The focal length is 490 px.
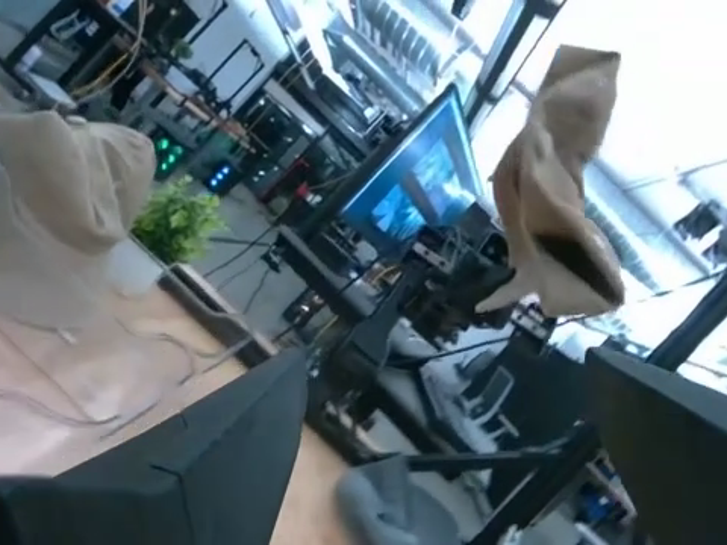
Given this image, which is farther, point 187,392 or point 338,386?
point 338,386

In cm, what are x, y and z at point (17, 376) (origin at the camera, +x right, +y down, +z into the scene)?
(-27.1, 8.2, 39.9)

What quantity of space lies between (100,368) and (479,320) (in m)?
0.374

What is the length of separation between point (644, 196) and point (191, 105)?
4.563 meters

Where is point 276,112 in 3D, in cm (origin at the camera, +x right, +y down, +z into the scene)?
(-89.1, -164.9, 514.3)

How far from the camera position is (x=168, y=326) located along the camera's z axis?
0.672 m

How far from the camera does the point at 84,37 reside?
4.372 metres

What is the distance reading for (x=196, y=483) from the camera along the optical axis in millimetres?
62

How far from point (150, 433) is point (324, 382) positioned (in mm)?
724

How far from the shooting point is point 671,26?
326.8 centimetres

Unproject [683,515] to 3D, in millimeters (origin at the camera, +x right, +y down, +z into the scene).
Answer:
(49, 37, 71)

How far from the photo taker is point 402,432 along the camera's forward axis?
1.094 metres

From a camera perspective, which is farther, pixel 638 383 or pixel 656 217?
pixel 656 217

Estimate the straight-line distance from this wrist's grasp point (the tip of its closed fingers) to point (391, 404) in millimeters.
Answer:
1036

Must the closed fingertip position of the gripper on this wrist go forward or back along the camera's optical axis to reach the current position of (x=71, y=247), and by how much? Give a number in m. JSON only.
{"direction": "forward", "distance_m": 0.310}

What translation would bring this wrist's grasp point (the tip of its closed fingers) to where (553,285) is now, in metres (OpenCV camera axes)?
(0.111, -0.012, 0.215)

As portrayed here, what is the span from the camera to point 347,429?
80.1cm

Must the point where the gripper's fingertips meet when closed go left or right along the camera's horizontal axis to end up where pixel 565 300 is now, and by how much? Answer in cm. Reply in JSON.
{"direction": "right", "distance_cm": 11.9}

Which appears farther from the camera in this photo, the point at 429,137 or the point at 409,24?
the point at 409,24

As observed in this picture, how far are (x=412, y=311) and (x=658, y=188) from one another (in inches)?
188.94

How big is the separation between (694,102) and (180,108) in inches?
181.07

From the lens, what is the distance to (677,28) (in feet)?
10.652

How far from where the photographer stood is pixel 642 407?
80mm

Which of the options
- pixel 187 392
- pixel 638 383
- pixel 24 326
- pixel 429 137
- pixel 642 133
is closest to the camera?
pixel 638 383

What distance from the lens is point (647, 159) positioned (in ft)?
14.666

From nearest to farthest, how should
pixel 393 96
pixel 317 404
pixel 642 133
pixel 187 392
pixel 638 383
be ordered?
pixel 638 383 < pixel 187 392 < pixel 317 404 < pixel 642 133 < pixel 393 96

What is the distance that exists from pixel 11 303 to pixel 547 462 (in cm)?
72.8
